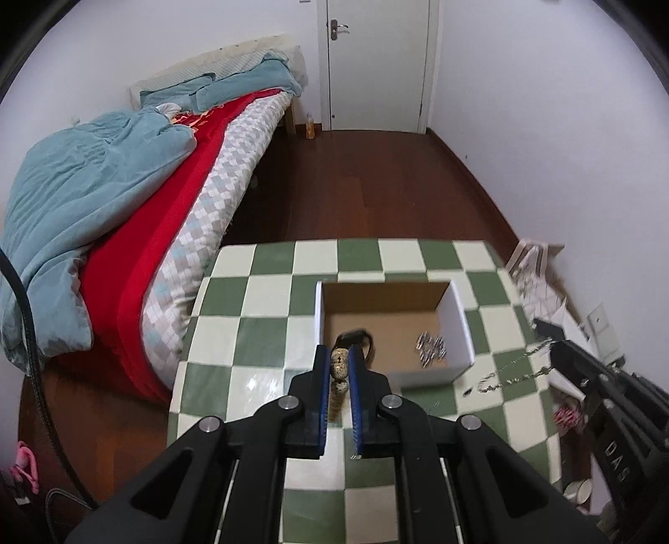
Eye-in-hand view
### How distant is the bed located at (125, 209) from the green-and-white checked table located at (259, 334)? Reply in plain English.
Best guess: 49.3 cm.

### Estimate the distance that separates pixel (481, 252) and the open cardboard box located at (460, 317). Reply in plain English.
Around 23.8 cm, point to point.

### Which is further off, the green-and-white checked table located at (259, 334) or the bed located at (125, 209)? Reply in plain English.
The bed is farther.

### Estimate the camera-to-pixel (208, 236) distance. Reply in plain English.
About 51.3 cm.

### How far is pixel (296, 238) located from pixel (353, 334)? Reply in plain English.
That's roughly 88.0 cm.

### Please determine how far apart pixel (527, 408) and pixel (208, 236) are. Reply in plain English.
The distance is about 68.4 cm.

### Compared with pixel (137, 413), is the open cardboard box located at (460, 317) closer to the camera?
Yes.

